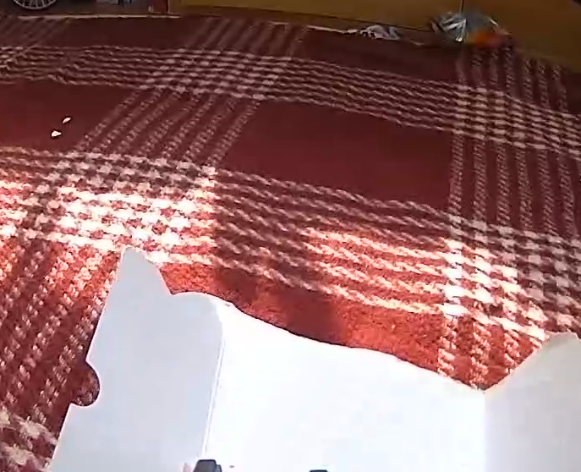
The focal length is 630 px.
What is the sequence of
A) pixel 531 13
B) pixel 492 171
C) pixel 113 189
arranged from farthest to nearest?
pixel 531 13
pixel 492 171
pixel 113 189

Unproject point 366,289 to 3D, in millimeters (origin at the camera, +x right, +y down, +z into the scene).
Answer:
(32, 22, 261)

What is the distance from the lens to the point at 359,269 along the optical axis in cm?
27.0

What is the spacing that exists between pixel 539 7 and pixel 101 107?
36.4cm

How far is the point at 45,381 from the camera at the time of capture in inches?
8.34

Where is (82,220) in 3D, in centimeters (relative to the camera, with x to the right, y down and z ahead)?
(-9.7, -0.9, 28.6)

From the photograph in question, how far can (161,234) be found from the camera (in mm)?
280

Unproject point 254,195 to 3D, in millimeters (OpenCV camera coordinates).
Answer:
(-18, -20, 307)

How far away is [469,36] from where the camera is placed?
1.512 feet

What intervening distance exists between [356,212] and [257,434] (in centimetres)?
14.8

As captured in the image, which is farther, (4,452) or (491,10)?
(491,10)

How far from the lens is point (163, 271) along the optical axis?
26.2 centimetres

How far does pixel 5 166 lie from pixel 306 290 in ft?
0.613

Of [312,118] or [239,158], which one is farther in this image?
[312,118]

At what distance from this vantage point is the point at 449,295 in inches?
10.12

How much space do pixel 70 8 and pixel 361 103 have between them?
13.46 inches

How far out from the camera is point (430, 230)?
0.963 feet

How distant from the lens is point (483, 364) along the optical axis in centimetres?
23.2

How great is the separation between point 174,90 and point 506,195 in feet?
0.714

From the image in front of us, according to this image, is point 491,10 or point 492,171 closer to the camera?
point 492,171

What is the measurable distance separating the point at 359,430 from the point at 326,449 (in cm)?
1.3

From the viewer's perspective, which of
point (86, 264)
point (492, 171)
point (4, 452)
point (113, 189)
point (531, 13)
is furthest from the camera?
point (531, 13)

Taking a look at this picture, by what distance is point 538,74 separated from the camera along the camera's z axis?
0.456 metres
